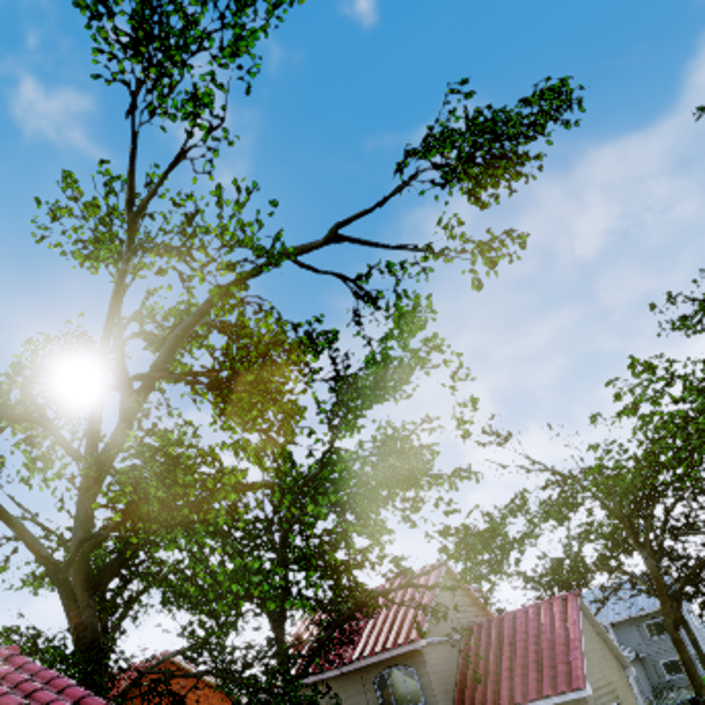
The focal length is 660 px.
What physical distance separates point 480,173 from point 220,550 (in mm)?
16010

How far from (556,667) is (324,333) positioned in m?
14.7

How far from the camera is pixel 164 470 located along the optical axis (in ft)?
55.4

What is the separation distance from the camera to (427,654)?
24589 millimetres

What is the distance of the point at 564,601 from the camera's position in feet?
84.7

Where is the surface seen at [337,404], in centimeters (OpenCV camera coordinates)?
(-41, 134, 1553)

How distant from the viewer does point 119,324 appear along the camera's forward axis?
2405 cm

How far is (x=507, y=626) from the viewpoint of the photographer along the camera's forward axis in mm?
26298

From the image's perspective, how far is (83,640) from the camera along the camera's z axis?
56.2 ft

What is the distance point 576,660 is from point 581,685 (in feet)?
3.50

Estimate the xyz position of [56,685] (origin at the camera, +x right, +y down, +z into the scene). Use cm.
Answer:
(-488, 551, 1003)

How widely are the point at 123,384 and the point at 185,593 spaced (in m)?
6.92

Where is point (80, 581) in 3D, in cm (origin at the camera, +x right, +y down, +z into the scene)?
(-801, 680, 1830)

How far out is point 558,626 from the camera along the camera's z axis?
80.9ft

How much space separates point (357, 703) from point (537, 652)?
7436 millimetres

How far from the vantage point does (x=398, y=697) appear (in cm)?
2747

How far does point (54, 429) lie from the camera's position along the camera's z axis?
70.6ft

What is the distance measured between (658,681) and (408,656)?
122ft
